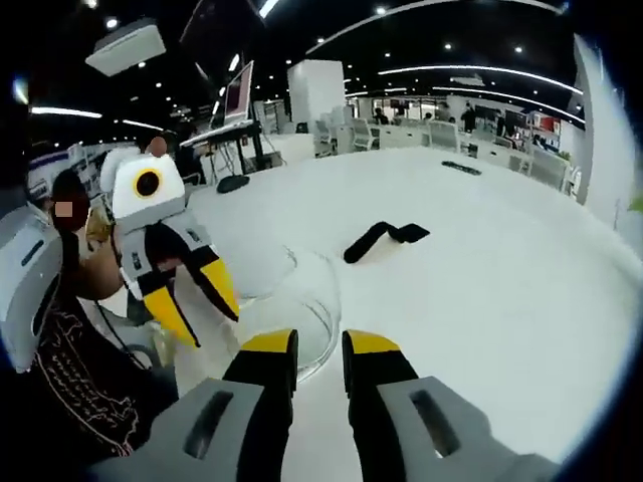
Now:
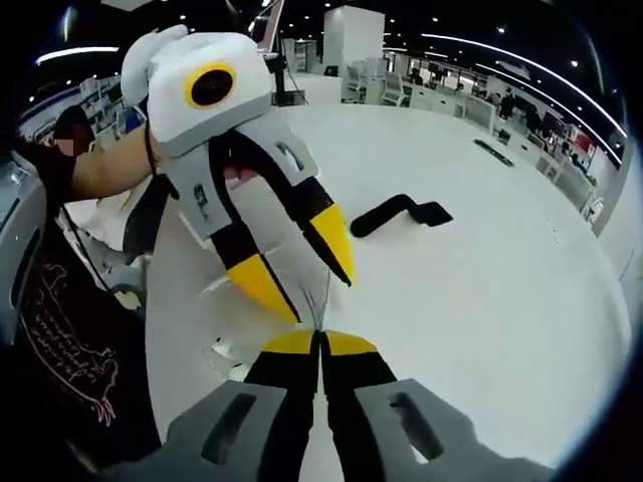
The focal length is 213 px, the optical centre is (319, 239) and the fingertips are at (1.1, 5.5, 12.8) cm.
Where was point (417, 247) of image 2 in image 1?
[403, 261]
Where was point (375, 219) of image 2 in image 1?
[362, 246]
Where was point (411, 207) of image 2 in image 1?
[391, 230]
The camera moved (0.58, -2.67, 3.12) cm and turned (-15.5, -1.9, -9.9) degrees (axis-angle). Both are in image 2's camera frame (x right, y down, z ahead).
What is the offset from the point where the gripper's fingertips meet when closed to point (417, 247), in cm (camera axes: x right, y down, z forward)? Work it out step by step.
Match in image 1: (403, 261)
Lens distortion: too large to triangulate
Depth by eye ≈ 19.3 cm
Right of the camera ≈ 9.6 cm
Down from the camera ≈ 0.8 cm
From the fingertips = (right, down, depth) - fingertips = (9.6, 0.8, 19.3) - (1.1, 5.5, 12.8) = (8.5, -4.7, 6.5) cm
Would closing now pinch that exact spot? no
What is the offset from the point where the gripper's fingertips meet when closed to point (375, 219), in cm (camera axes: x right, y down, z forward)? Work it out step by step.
Match in image 1: (362, 246)
Lens distortion: small
Corrected for the turn = (362, 246) rotated by (15.5, 1.9, 9.9) degrees = (374, 196)
Disparity in y = 196 - 219 = -23 px
Pixels from centre = 196 - 239 = -43 px
Depth = (focal length * move down - pixels from centre * move ahead) / disparity = (213 * (-2.67) - (-43) * 3.12) / (-23) = (-568.71 - (-134.16)) / (-23) = -434.55 / (-23) = 18.9 cm
Right of the camera ≈ 5.1 cm
Down from the camera ≈ -1.9 cm
From the fingertips = (right, down, depth) - fingertips = (5.1, -1.9, 18.9) - (1.1, 5.5, 12.8) = (4.0, -7.4, 6.1) cm
Would closing now pinch that exact spot? no
